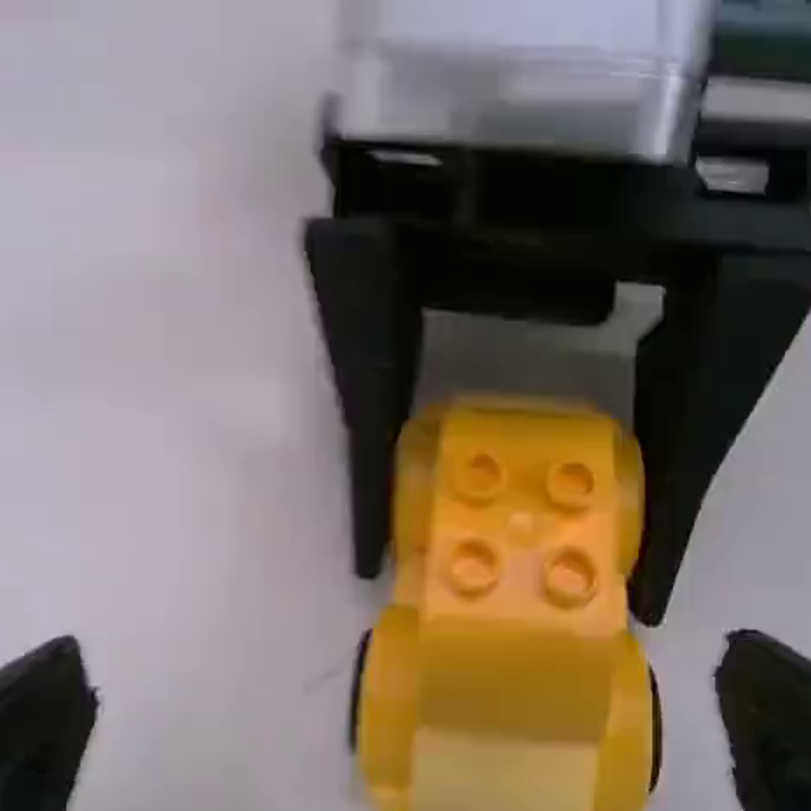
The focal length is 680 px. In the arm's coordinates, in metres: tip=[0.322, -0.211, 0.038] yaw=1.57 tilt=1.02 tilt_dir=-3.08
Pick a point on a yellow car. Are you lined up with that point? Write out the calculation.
Yellow car: at (525, 602)
Going straight down, the gripper lands at: (427, 715)
Offset right in the picture ~ 0.019 m
Offset up in the picture ~ 0.017 m
Picture right, in the arm's axes = (cos(yaw), sin(yaw)) = (cos(1.57), sin(1.57)) = (0.001, 1.000)
Picture up, in the arm's axes = (-sin(yaw), cos(yaw)) = (-1.000, 0.001)
Move = offset right * picture right + offset up * picture up = 0.019 * (0.001, 1.000) + 0.017 * (-1.000, 0.001) = (-0.017, 0.019) m
Goal = tip + move = (0.322, -0.211) + (-0.017, 0.019) = (0.305, -0.192) m
Length of the move = sqrt((-0.017)**2 + 0.019**2) = 0.025 m
Lined up (within 0.02 m)? 0.025 >= 0.02, so no
